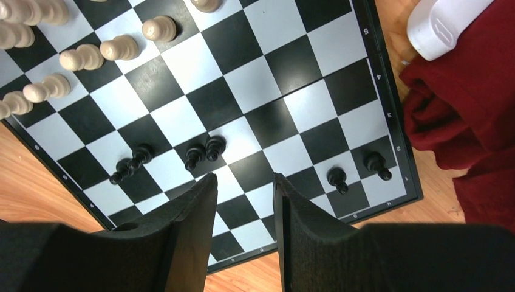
Distance between end-effector fingertips and the board at (273, 79)? 8 centimeters
How far to go forward till I'm level with the garment at (461, 121)? 4 centimeters
How far do I shift left or right to line up with the garment at (461, 121)? 14 centimeters right
